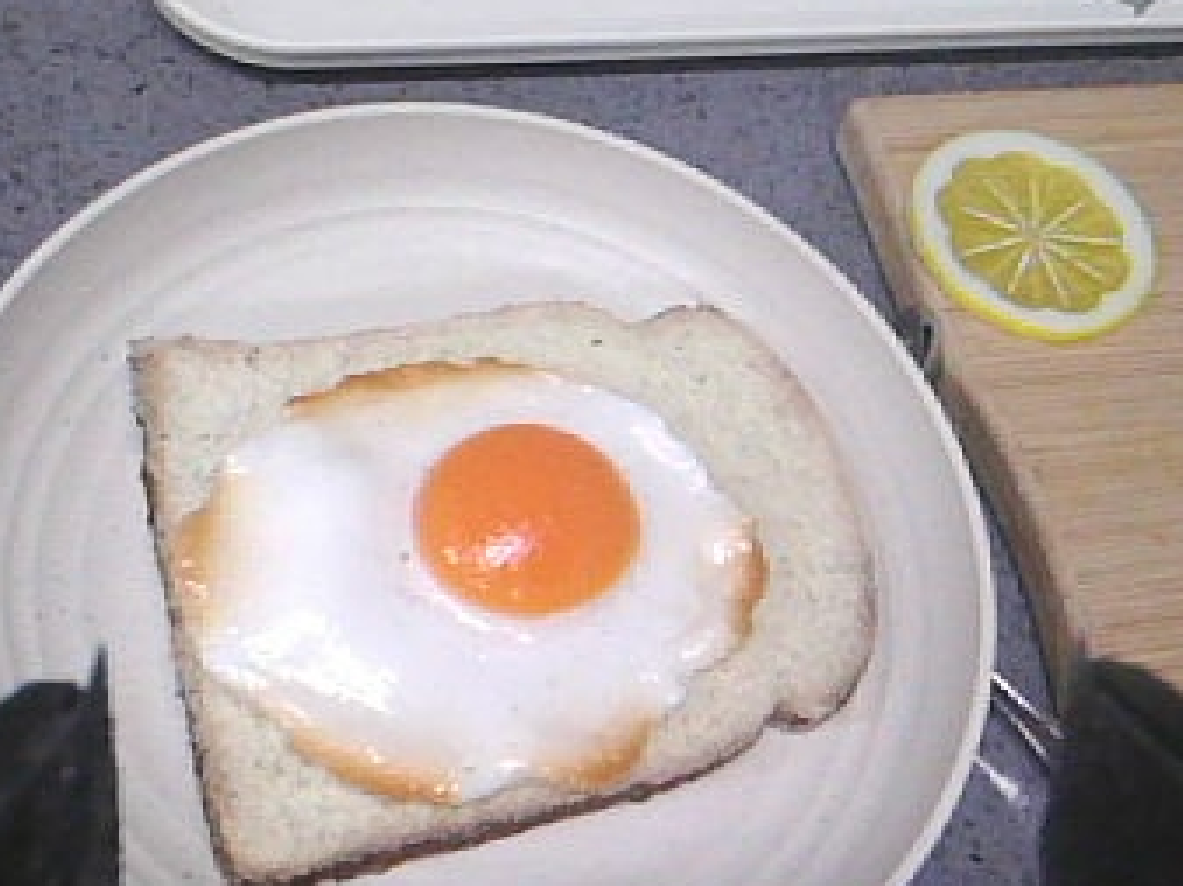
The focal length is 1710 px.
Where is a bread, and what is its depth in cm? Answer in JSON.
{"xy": [288, 824], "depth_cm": 28.6}
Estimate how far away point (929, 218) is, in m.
0.39
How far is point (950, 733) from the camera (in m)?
0.31
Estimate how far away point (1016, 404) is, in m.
0.37
